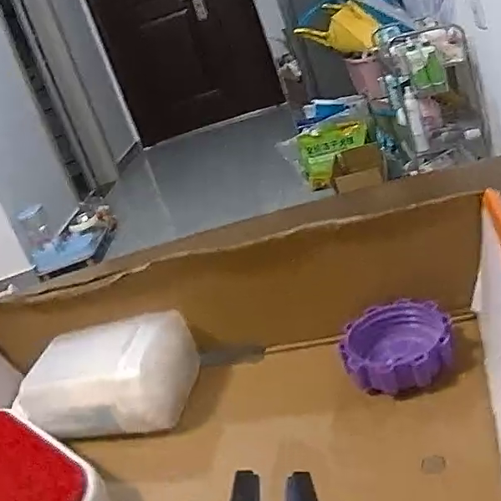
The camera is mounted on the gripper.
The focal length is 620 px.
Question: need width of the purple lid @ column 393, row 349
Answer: Around 2.0 in across.

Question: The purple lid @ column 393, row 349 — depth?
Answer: Estimated at 11.1 in.

